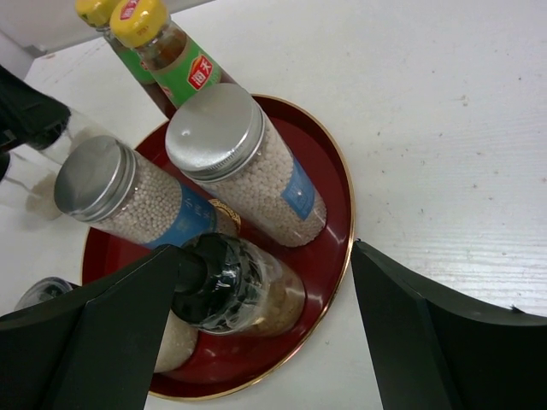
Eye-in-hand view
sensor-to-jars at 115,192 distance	20.2 cm
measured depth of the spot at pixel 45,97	32.9 cm
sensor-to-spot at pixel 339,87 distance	35.3 cm
